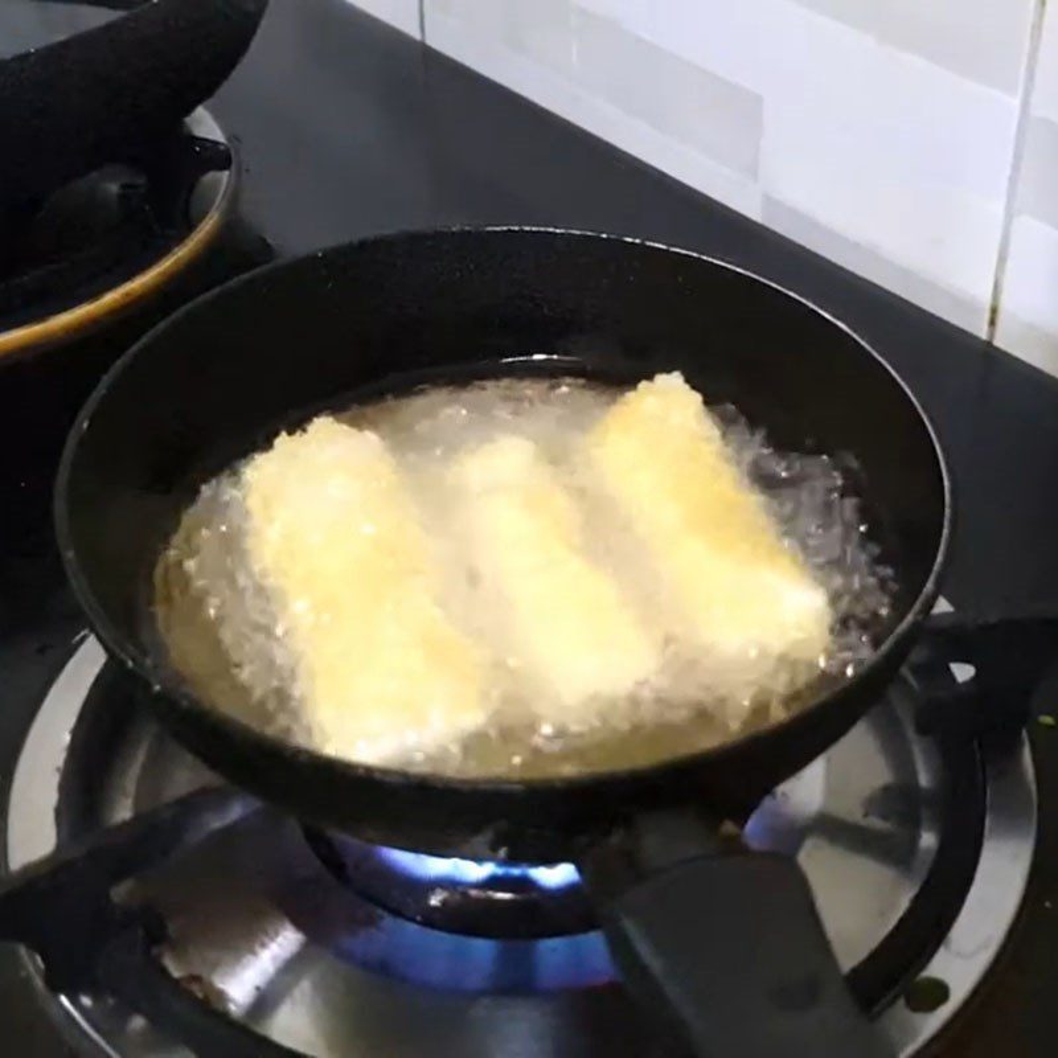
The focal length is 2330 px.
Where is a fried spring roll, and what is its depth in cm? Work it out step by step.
Pixel: (357, 597)
Opposite edges: (296, 435), (415, 747)
Apparent size = sqrt((415 - 296)^2 + (747 - 435)^2) = 334 px
Actual size: about 8.2 cm
Depth = focal length * actual size / apparent size = 2330 * 8.2 / 334 = 57.2 cm
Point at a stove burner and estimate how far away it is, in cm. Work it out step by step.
Pixel: (460, 889)
Opposite edges: (323, 862), (593, 915)
Apparent size = sqrt((593 - 323)^2 + (915 - 862)^2) = 275 px
Actual size: about 6.5 cm
Depth = focal length * actual size / apparent size = 2330 * 6.5 / 275 = 55.1 cm
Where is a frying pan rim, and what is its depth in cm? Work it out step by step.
Pixel: (450, 780)
Opposite edges: (60, 536), (946, 536)
Apparent size = 946 - 60 = 886 px
Actual size: about 18.6 cm
Depth = focal length * actual size / apparent size = 2330 * 18.6 / 886 = 48.9 cm
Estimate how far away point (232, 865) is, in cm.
56.9
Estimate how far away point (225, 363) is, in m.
0.632
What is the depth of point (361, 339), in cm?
66.2
